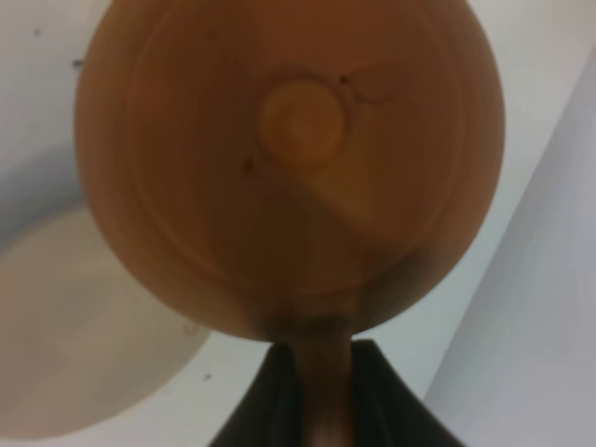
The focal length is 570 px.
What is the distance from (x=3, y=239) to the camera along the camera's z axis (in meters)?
0.186

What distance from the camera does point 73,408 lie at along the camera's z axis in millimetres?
245

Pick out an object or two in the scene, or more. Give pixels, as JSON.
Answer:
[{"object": "brown teapot", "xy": [290, 158]}]

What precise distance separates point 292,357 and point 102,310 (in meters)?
0.144

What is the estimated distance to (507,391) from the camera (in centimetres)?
53.1

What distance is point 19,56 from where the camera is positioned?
0.161 m

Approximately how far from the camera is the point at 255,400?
0.302 ft

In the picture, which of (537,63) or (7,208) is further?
(537,63)

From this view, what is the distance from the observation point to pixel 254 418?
0.286 ft

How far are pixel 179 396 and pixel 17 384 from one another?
90 millimetres

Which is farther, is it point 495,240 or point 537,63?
point 495,240

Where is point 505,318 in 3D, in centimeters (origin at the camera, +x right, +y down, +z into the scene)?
(18.8, 8.6, 52.3)

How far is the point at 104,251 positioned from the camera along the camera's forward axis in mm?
213

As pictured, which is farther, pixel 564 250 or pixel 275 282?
pixel 564 250

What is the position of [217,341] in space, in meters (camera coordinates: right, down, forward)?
(-0.042, 0.059, 0.287)

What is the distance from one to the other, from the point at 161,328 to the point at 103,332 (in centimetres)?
2.7

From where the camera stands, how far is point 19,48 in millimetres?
160

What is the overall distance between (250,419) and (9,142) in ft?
0.421
